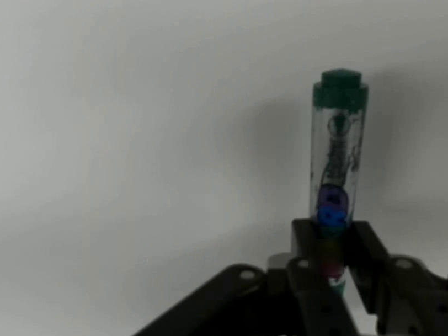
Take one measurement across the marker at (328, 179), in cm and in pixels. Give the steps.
Real size ≈ 1.8 cm
Edges: (310, 179), (357, 181)
Apparent size = √((357 − 310)² + (181 − 179)²) = 47 px
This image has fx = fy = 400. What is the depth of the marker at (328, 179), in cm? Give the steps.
Depth = focal length × real size / apparent size = 400 × 1.8 / 47 = 15.3 cm
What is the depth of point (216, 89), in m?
0.177
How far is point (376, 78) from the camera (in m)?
0.173
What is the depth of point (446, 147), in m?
0.183
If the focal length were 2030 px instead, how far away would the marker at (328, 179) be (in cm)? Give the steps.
Depth = focal length × real size / apparent size = 2030 × 1.8 / 47 = 77.7 cm
